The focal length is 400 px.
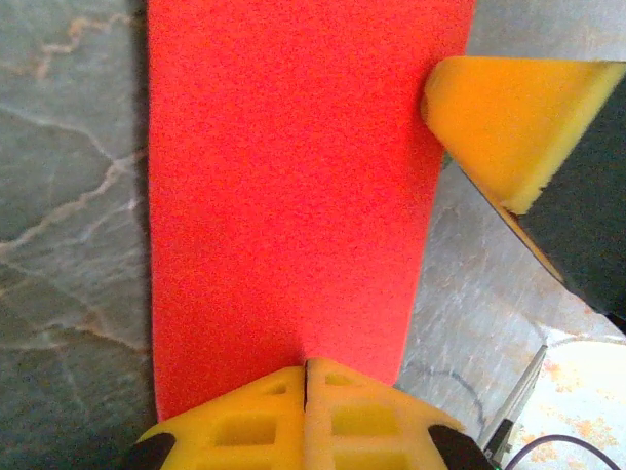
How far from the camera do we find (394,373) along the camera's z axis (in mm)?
145

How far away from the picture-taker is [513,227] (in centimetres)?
10.2

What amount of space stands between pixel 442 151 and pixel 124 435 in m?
0.106

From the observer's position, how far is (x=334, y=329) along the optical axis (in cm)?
10.4

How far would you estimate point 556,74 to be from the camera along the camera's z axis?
0.270 ft

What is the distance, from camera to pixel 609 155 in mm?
82

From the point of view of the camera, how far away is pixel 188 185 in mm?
60

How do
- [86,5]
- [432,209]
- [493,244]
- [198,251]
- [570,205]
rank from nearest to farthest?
[86,5]
[198,251]
[570,205]
[432,209]
[493,244]

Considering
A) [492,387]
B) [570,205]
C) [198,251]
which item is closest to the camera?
[198,251]

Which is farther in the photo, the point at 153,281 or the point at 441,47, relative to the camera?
the point at 441,47

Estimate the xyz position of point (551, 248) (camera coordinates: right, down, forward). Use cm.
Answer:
(5.3, 0.3, 9.0)

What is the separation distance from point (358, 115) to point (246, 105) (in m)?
0.031

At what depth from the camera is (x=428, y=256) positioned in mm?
143

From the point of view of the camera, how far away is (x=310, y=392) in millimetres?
74

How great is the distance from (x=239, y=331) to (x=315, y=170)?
3.5cm

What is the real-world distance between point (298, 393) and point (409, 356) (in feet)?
0.316

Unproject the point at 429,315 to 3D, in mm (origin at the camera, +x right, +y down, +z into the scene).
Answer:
(47, 32, 162)

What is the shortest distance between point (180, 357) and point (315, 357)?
41mm

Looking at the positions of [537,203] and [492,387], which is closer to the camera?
[537,203]

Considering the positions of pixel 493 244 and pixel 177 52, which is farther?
pixel 493 244

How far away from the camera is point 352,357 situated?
115 mm

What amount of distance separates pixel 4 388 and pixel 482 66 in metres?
0.106

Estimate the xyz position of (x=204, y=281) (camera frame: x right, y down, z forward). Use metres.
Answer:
(-0.018, 0.008, 0.068)
